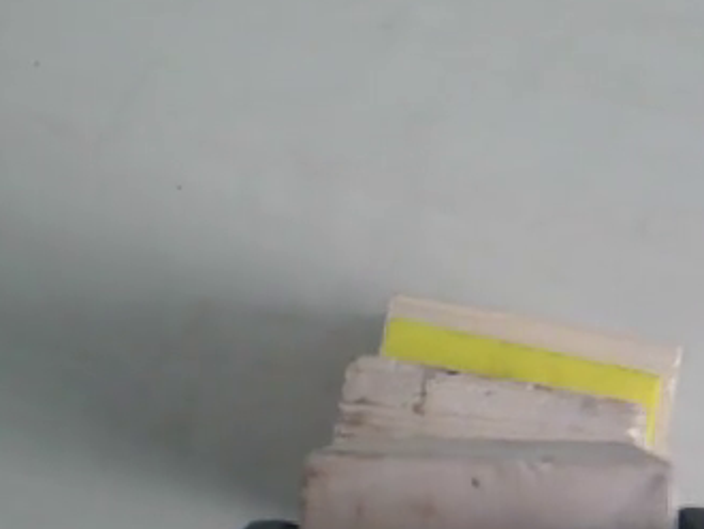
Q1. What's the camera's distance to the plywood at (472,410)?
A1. 0.170 meters, roughly.

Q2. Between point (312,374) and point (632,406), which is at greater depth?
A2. The more distant is point (312,374).

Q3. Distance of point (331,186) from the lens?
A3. That's 0.381 meters.

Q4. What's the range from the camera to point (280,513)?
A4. 0.366 meters from the camera.

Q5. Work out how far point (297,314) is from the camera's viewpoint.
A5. Maybe 0.376 meters.

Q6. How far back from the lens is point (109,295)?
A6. The camera is 0.391 meters from point (109,295).

